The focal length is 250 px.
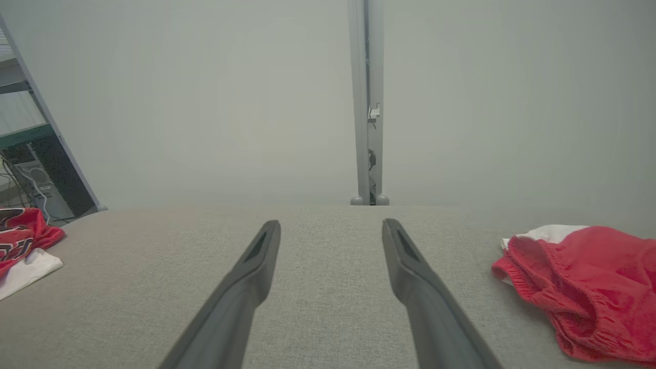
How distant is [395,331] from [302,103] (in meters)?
0.602

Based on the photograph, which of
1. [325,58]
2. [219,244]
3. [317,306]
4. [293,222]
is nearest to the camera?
[317,306]

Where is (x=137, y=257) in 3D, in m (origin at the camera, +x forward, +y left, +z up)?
(0.376, 0.285, -0.078)

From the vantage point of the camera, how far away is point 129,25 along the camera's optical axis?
24.99 inches

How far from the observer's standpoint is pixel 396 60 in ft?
1.941

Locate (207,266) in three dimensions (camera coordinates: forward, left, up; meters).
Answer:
(0.339, 0.159, -0.081)

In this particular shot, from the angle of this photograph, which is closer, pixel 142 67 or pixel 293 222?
pixel 293 222

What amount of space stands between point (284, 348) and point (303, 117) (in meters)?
0.592

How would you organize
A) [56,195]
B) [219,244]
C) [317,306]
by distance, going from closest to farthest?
[317,306] → [219,244] → [56,195]

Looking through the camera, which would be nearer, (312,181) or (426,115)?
(426,115)

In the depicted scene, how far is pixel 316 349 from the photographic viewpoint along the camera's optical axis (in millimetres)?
224

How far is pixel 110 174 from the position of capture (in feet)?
2.878

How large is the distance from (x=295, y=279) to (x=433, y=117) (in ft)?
1.811

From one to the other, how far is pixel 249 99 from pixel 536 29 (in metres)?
0.686

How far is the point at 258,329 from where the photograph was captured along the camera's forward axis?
24.7 cm

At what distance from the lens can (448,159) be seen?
679 mm

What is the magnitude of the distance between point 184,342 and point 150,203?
105.1 centimetres

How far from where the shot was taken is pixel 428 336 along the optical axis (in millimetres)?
64

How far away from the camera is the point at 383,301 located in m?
0.260

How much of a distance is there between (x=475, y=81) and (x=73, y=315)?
32.47 inches

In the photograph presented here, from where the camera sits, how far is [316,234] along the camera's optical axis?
38.2cm

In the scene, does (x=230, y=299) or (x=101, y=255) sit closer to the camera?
(x=230, y=299)

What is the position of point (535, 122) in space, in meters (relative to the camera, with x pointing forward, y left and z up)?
(0.594, -0.505, 0.201)
